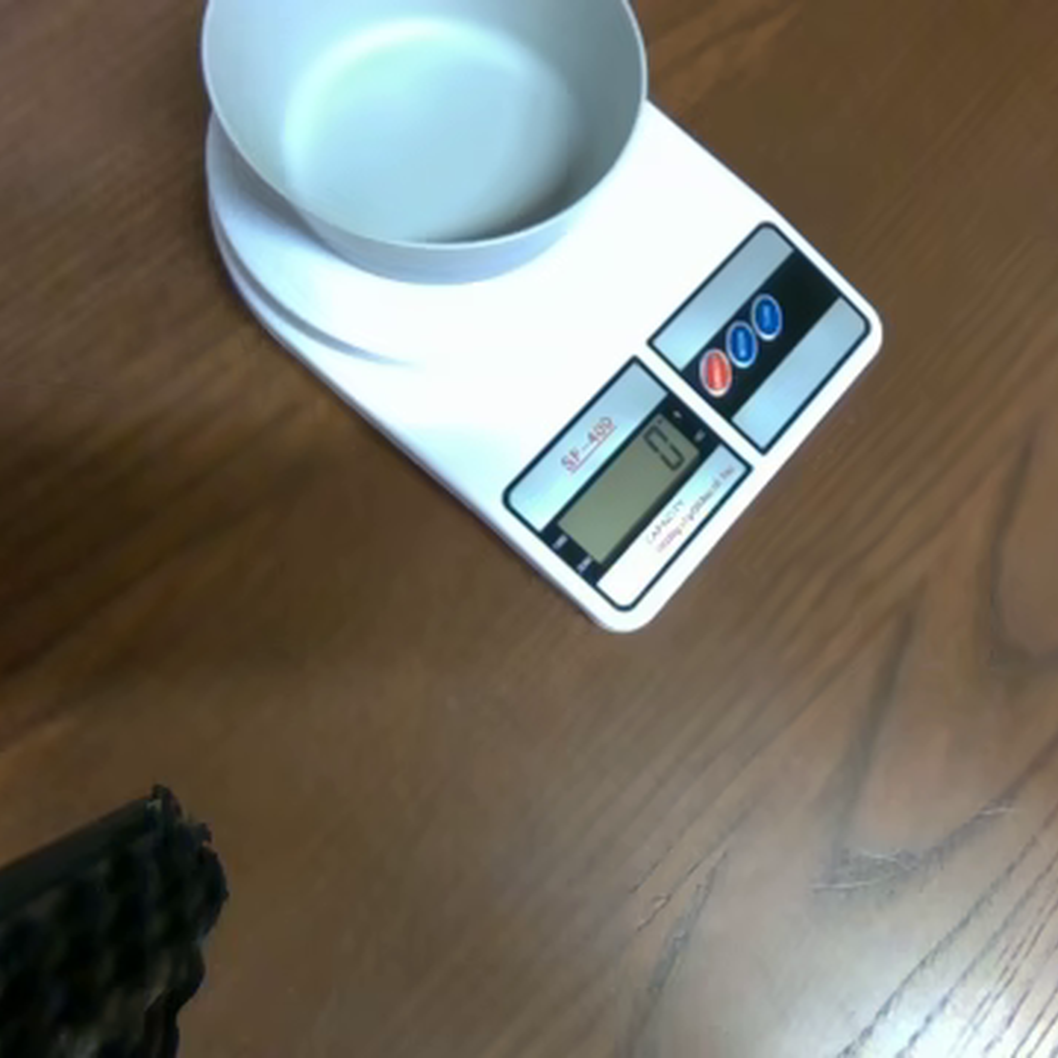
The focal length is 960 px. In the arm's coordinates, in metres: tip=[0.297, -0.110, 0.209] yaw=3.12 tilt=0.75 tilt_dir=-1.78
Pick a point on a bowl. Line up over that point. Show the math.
Bowl: pixel (430, 127)
Going straight down, the gripper lands at: (550, 819)
Error right in the image: about -0.049 m
Error up in the image: about 0.212 m
Image right, in the arm's axes = (cos(yaw), sin(yaw)) = (cos(3.12), sin(3.12)) = (-1.000, 0.022)
Image up, in the arm's axes = (-sin(yaw), cos(yaw)) = (-0.022, -1.000)
Move = error right * image right + error up * image up = -0.049 * (-1.000, 0.022) + 0.212 * (-0.022, -1.000) = (0.044, -0.213) m
New position = tip + move = (0.297, -0.110) + (0.044, -0.213) = (0.341, -0.323) m
Distance to move = sqrt(0.044^2 + (-0.213)^2) = 0.217 m
Lined up before moving (within 0.02 m)? 0.217 >= 0.02, so no
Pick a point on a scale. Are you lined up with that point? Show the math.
Scale: pixel (692, 415)
Going straight down, the gripper lands at: (550, 819)
Error right in the image: about 0.041 m
Error up in the image: about 0.130 m
Image right, in the arm's axes = (cos(yaw), sin(yaw)) = (cos(3.12), sin(3.12)) = (-1.000, 0.022)
Image up, in the arm's axes = (-sin(yaw), cos(yaw)) = (-0.022, -1.000)
Move = error right * image right + error up * image up = 0.041 * (-1.000, 0.022) + 0.130 * (-0.022, -1.000) = (-0.044, -0.129) m
New position = tip + move = (0.297, -0.110) + (-0.044, -0.129) = (0.253, -0.239) m
Distance to move = sqrt((-0.044)^2 + (-0.129)^2) = 0.136 m
Lined up (within 0.02 m)? 0.136 >= 0.02, so no
